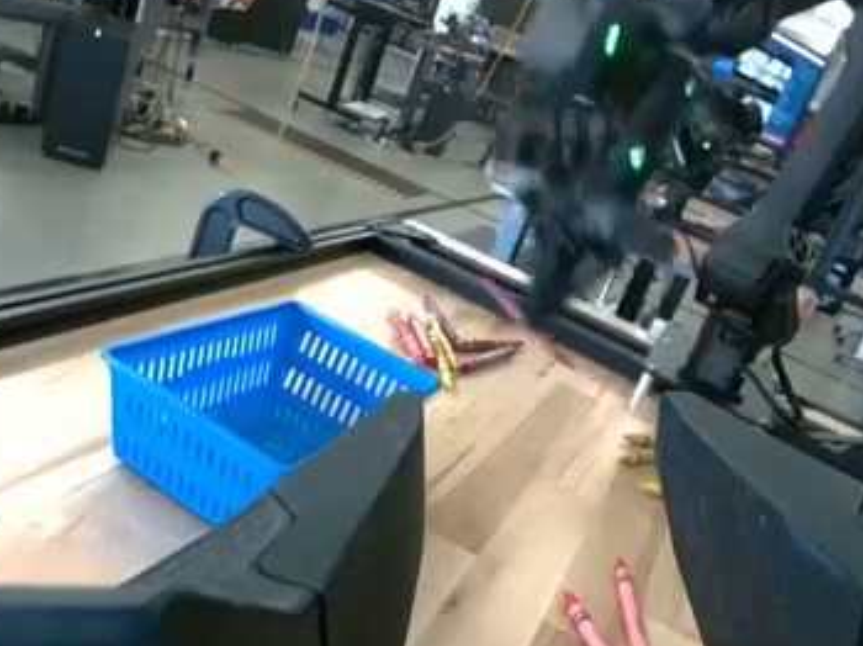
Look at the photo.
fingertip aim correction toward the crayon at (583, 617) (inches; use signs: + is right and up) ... (1.6, -9.1)
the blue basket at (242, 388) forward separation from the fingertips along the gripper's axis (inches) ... 12.7
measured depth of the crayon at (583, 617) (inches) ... 15.7
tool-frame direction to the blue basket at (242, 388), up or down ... down
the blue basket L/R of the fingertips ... left
